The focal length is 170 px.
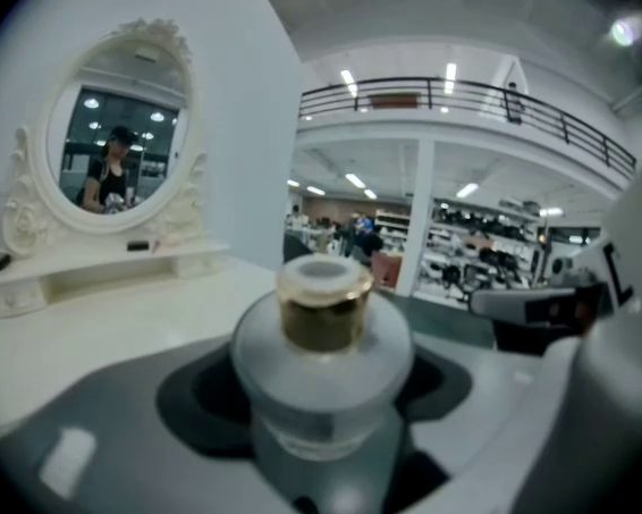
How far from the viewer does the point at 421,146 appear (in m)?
1.964

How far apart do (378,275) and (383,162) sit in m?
2.488

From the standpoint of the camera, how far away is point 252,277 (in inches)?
21.73

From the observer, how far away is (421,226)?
2172mm

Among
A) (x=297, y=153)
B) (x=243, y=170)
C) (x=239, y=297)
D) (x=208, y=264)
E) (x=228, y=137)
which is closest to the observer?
(x=239, y=297)

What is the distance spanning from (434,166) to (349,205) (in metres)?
2.709

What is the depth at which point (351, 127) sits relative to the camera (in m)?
2.332

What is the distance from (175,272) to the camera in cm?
42.7

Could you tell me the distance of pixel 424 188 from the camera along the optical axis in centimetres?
206.8

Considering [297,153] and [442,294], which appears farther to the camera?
[297,153]

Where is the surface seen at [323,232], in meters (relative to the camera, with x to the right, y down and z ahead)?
(0.077, -0.662, 4.482)

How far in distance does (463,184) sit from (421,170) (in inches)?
85.13

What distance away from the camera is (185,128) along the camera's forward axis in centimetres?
38.7

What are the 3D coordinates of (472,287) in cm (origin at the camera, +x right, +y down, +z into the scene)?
(225.5, 48.4, 207.1)

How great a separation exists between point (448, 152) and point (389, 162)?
138.8 centimetres

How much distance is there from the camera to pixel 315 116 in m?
2.627

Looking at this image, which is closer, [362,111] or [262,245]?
[262,245]

